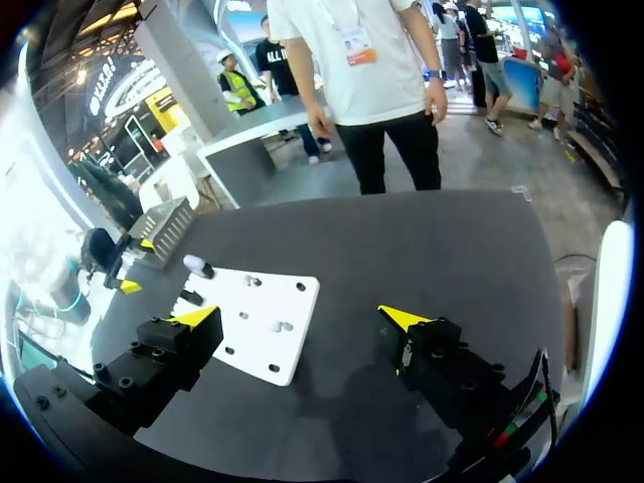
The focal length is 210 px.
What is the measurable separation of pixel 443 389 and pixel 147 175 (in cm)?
528.0

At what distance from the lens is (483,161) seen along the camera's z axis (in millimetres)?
1211

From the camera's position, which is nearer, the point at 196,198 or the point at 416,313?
the point at 416,313

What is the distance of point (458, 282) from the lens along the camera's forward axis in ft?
0.709

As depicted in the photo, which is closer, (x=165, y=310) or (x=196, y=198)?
(x=165, y=310)

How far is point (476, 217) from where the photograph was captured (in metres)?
0.256

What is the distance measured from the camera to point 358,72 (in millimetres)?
472

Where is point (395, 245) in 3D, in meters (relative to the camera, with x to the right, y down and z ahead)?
(0.125, 0.013, 0.293)

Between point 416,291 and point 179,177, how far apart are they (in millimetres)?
1759

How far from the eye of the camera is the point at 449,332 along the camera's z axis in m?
0.068

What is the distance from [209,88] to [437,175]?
2.912 m

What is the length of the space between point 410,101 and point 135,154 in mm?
5131

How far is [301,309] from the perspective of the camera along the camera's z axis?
0.277 meters

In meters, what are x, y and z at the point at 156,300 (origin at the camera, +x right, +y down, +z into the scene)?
(-0.386, 0.162, 0.416)

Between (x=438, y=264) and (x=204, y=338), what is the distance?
0.273 meters

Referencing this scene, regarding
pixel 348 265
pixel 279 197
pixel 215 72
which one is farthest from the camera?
pixel 215 72

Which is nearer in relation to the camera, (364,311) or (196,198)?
(364,311)

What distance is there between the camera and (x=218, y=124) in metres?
2.455

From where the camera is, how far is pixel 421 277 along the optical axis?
245 mm

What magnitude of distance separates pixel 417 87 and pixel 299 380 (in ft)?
2.547

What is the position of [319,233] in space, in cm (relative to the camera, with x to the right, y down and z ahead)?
(1.6, -0.4, 36.7)

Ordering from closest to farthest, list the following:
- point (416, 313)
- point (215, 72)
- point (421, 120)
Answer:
point (416, 313) → point (421, 120) → point (215, 72)

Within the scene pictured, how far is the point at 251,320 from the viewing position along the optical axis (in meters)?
0.293
